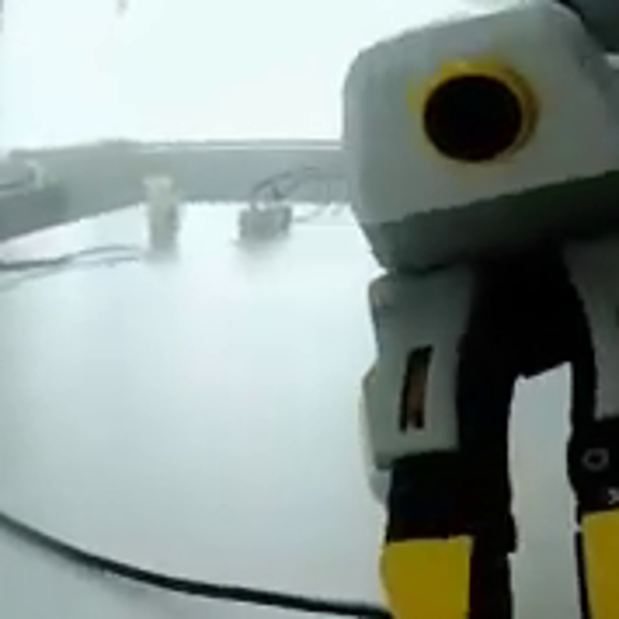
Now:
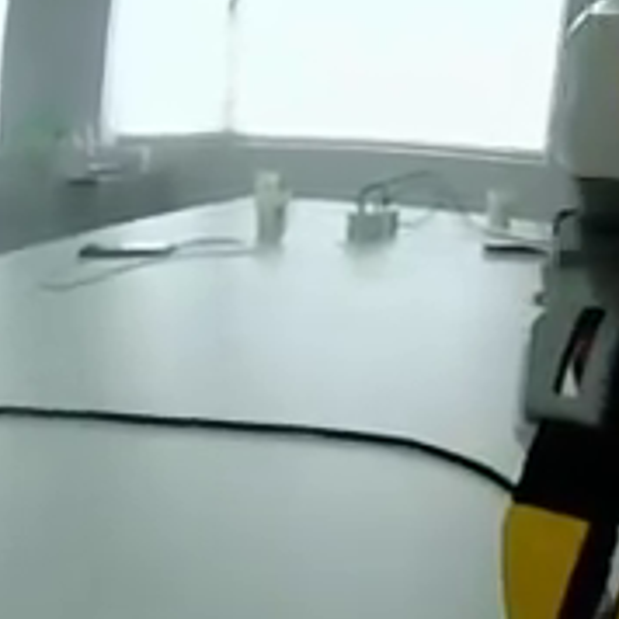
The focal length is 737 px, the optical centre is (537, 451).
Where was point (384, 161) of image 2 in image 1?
[275, 158]
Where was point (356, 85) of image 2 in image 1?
[246, 84]
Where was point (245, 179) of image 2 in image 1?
[137, 185]
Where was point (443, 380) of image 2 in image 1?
[342, 373]
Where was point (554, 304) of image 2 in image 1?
moved
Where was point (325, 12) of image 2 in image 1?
[214, 12]
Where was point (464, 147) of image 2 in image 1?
hidden
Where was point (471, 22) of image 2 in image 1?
[360, 15]
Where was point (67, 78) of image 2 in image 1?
out of view
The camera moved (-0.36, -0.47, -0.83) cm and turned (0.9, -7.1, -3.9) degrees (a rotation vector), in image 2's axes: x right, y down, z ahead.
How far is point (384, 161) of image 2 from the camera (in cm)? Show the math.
Match in image 1: (275, 158)
Lens distortion: too large to triangulate
Depth: about 229.2 cm
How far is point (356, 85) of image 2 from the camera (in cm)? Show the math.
Match in image 1: (246, 84)
Lens distortion: too large to triangulate
Depth: about 223.9 cm
